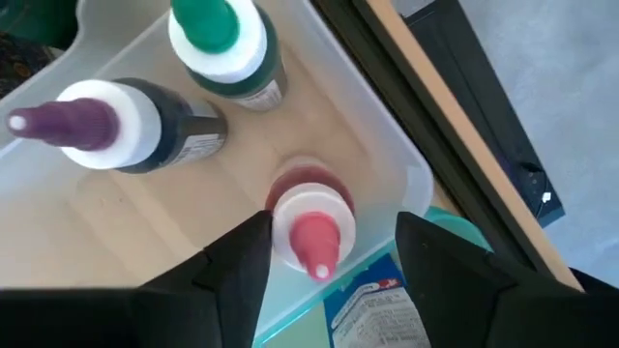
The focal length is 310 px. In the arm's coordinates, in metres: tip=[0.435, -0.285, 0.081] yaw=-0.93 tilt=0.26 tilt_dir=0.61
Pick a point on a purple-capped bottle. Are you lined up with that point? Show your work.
Purple-capped bottle: pixel (115, 126)
Going straight down, the gripper lands at: (338, 225)
Gap right in the image ~ -0.068 m
Gap up in the image ~ 0.033 m
Image right, in the arm's axes = (cos(yaw), sin(yaw)) = (cos(-0.93), sin(-0.93)) = (0.598, -0.802)
Image up, in the arm's axes = (-sin(yaw), cos(yaw)) = (0.802, 0.598)
Move = gap right * image right + gap up * image up = -0.068 * (0.598, -0.802) + 0.033 * (0.802, 0.598) = (-0.014, 0.074) m
Goal = tip + move = (0.435, -0.285) + (-0.014, 0.074) = (0.421, -0.211) m
Length of the move = sqrt((-0.014)**2 + 0.074**2) = 0.075 m
Lined up (within 0.02 m)? 0.075 >= 0.02, so no
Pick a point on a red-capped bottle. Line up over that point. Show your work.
Red-capped bottle: pixel (311, 224)
Going straight down, the gripper lands at: (338, 225)
Gap right in the image ~ -0.009 m
Gap up in the image ~ 0.004 m
Image right, in the arm's axes = (cos(yaw), sin(yaw)) = (cos(-0.93), sin(-0.93)) = (0.598, -0.802)
Image up, in the arm's axes = (-sin(yaw), cos(yaw)) = (0.802, 0.598)
Move = gap right * image right + gap up * image up = -0.009 * (0.598, -0.802) + 0.004 * (0.802, 0.598) = (-0.002, 0.010) m
Goal = tip + move = (0.435, -0.285) + (-0.002, 0.010) = (0.433, -0.275) m
Length of the move = sqrt((-0.002)**2 + 0.010**2) = 0.010 m
Lined up to begin with (within 0.02 m)? 0.010 < 0.02, so yes
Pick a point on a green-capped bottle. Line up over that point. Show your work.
Green-capped bottle: pixel (224, 39)
Going straight down, the gripper lands at: (338, 225)
Gap right in the image ~ -0.034 m
Gap up in the image ~ 0.058 m
Image right, in the arm's axes = (cos(yaw), sin(yaw)) = (cos(-0.93), sin(-0.93)) = (0.598, -0.802)
Image up, in the arm's axes = (-sin(yaw), cos(yaw)) = (0.802, 0.598)
Move = gap right * image right + gap up * image up = -0.034 * (0.598, -0.802) + 0.058 * (0.802, 0.598) = (0.026, 0.062) m
Goal = tip + move = (0.435, -0.285) + (0.026, 0.062) = (0.461, -0.223) m
Length of the move = sqrt(0.026**2 + 0.062**2) = 0.067 m
Lined up to begin with (within 0.02 m)? 0.067 >= 0.02, so no
